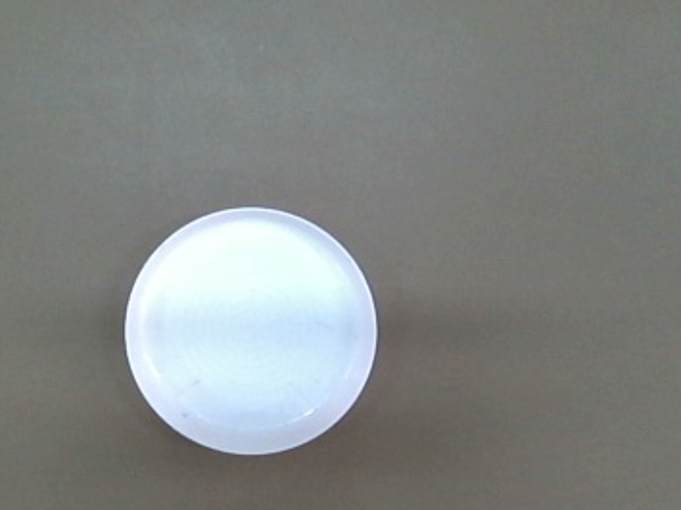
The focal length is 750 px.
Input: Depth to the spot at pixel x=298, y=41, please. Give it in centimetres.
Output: 54.1 cm.
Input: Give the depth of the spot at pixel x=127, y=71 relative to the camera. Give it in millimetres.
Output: 530 mm.
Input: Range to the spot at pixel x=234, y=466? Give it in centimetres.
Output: 56.0 cm.
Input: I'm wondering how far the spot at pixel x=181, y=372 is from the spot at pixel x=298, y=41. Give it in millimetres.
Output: 253 mm.
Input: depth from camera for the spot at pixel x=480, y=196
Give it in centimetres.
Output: 56.3 cm.
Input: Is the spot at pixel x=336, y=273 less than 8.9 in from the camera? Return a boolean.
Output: False
